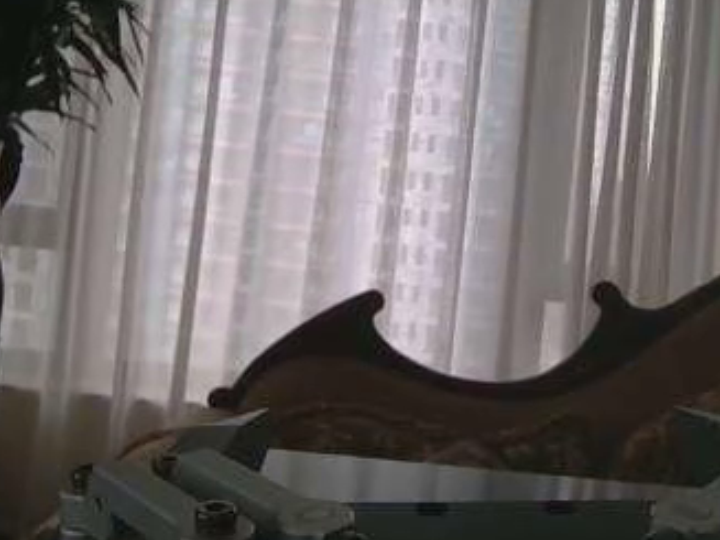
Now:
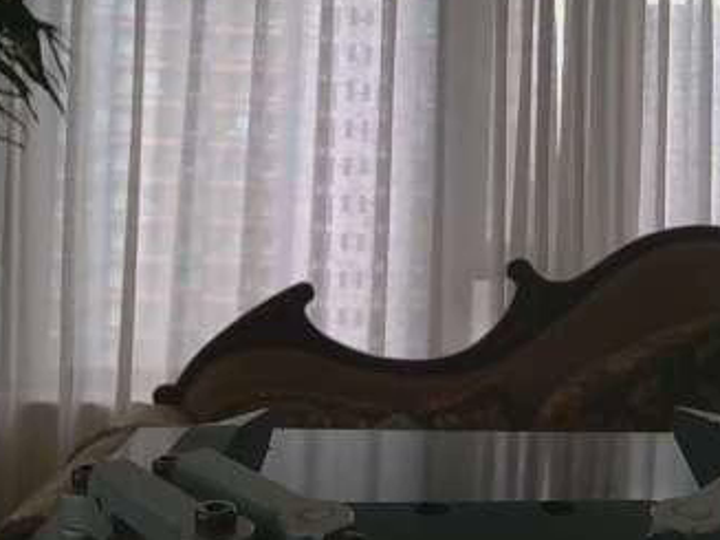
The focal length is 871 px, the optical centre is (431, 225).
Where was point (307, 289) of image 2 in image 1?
[376, 299]
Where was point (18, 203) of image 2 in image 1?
[86, 190]
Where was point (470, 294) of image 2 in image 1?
[542, 316]
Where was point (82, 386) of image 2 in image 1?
[136, 382]
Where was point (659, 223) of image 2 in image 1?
out of view
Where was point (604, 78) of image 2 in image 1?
[701, 97]
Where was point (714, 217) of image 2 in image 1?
out of view
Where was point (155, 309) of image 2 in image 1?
[215, 308]
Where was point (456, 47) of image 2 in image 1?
[547, 56]
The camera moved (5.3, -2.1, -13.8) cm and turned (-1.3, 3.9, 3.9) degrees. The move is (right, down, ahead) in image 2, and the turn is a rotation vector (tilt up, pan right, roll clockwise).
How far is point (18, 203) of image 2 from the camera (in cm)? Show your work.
Match in image 1: (86, 190)
Lens distortion: small
Corrected for the turn = (86, 190) rotated by (1.3, -3.9, -3.9) degrees = (13, 195)
Parallax in y = 195 − 203 = -8 px, too small to triangulate
Estimated depth ≈ 263.7 cm
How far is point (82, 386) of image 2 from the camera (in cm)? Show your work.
Match in image 1: (136, 382)
Lens distortion: small
Corrected for the turn = (136, 382) rotated by (1.3, -3.9, -3.9) degrees = (81, 388)
Parallax in y = 388 − 386 = 2 px, too small to triangulate
Estimated depth ≈ 263.0 cm
